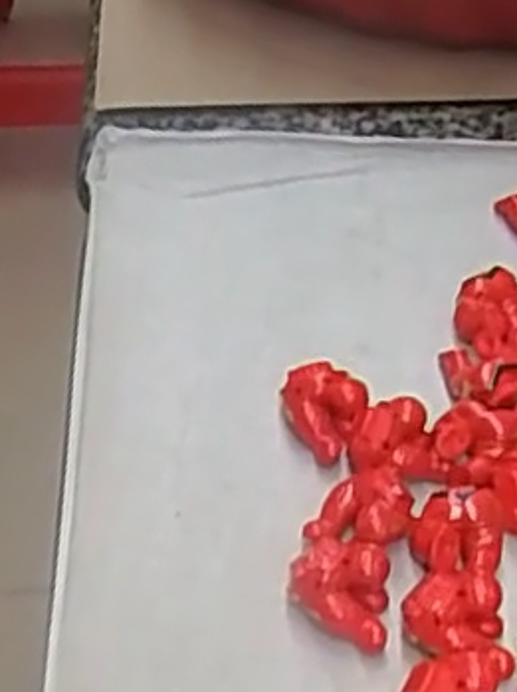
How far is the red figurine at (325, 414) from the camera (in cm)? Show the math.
Edges: (360, 380), (316, 463)
Real size ≈ 2.2 cm
Size in pixels = √((360 - 316)² + (463 - 380)²) = 94 px
Focal length ≈ 1200 px
Depth = focal length × real size / size in pixels = 1200 × 2.2 / 94 = 28.1 cm
